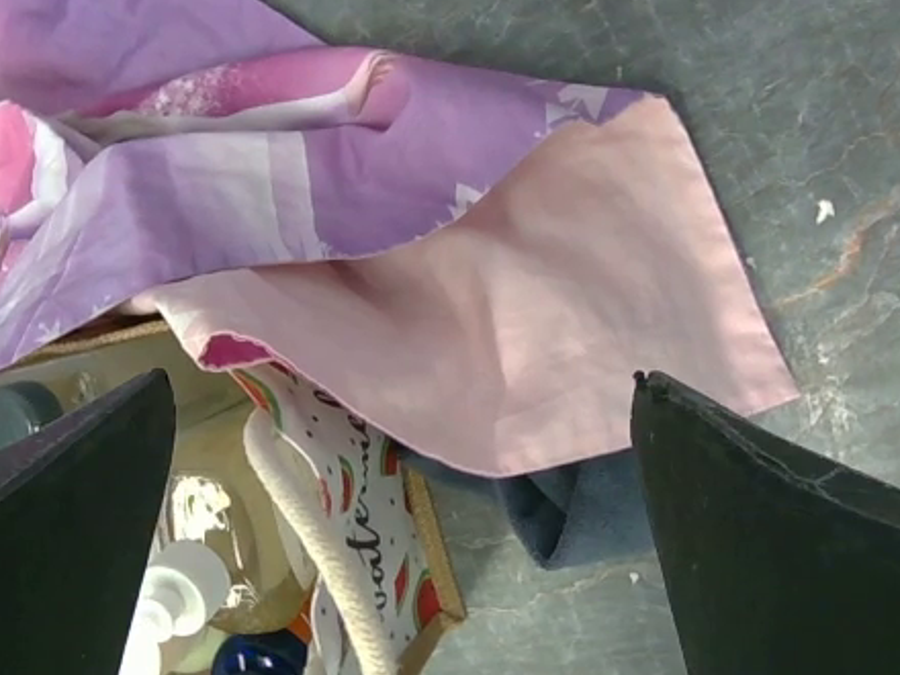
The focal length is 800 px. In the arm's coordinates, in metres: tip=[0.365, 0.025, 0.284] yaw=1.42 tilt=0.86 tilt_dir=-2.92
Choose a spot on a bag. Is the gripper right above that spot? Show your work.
Bag: at (361, 516)
Spot straight below the gripper: (601, 295)
Gap right in the image ≈ -0.103 m
Gap up in the image ≈ -0.105 m
Image right, in the arm's axes = (cos(yaw), sin(yaw)) = (cos(1.42), sin(1.42)) = (0.150, 0.989)
Image up, in the arm's axes = (-sin(yaw), cos(yaw)) = (-0.989, 0.150)
Move = gap right × image right + gap up × image up = -0.103 × (0.150, 0.989) + (-0.105) × (-0.989, 0.150) = (0.088, -0.118) m
New position = tip + move = (0.365, 0.025) + (0.088, -0.118) = (0.453, -0.093) m
Length of the move = √(0.088² + (-0.118)²) = 0.147 m
Lined up (within 0.02 m)? 0.147 ≥ 0.02, so no
